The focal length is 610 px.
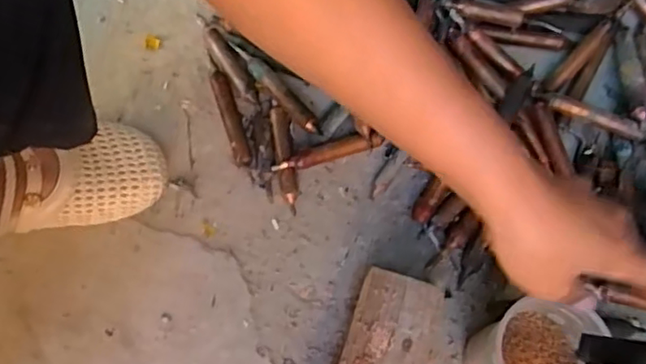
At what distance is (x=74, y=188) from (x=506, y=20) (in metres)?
0.464

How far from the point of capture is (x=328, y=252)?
61.0 centimetres

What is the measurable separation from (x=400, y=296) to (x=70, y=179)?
31.7cm

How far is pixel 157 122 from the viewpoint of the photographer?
24.59 inches

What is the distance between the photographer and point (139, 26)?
66.2cm

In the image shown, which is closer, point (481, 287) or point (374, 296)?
point (374, 296)

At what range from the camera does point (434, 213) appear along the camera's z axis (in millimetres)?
606

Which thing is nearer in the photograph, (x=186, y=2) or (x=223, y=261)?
(x=223, y=261)

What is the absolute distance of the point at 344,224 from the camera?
0.619m

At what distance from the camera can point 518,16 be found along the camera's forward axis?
0.647 meters

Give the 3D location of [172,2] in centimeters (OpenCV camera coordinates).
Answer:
(-16.8, -20.0, 67.0)

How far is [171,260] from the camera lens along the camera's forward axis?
59.3 centimetres

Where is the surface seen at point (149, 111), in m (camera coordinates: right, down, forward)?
(-0.182, -0.073, 0.631)

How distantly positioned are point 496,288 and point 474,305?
29 mm

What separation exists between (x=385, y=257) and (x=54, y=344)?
325 mm

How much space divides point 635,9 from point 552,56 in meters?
0.098

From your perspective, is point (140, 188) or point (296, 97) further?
point (296, 97)

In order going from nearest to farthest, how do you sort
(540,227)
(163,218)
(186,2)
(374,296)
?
(540,227) → (374,296) → (163,218) → (186,2)

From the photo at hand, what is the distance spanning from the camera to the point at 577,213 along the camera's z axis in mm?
336

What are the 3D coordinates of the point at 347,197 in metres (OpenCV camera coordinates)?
(0.025, 0.016, 0.626)

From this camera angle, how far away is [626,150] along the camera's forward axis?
625 mm

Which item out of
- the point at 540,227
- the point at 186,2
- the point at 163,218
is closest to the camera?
the point at 540,227

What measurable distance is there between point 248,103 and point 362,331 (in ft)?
0.853
